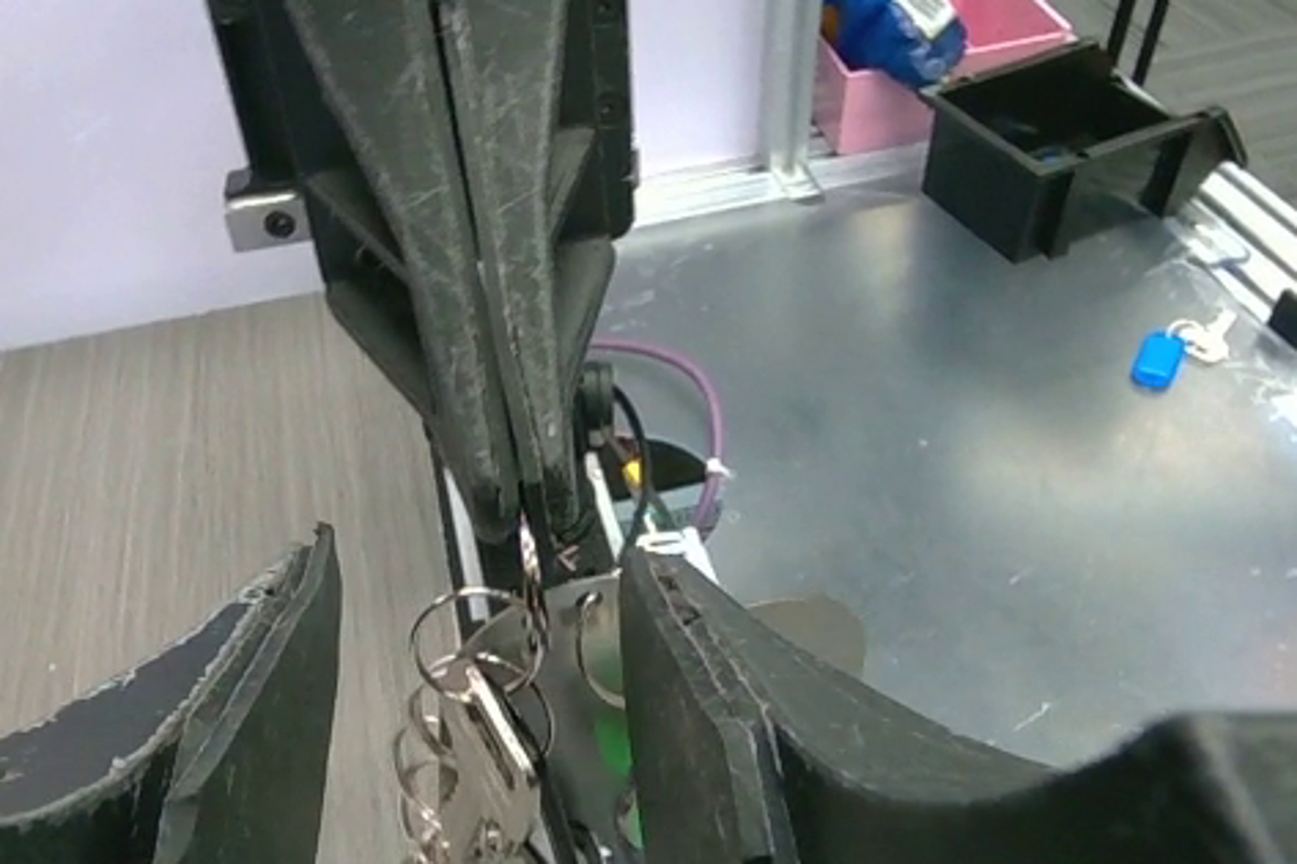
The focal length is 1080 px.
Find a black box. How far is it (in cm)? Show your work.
Position in the image: (1084, 168)
Edge pixels: (928, 195), (1169, 114)
Apparent size = sqrt((1169 - 928)^2 + (195 - 114)^2) = 254 px
Actual size: about 16.4 cm
Depth = focal length * actual size / apparent size = 1080 * 16.4 / 254 = 69.7 cm
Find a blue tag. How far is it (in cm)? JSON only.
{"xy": [1161, 352], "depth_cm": 62.4}
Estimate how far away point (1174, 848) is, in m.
0.037
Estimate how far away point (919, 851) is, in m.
0.050
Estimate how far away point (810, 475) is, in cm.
60.2
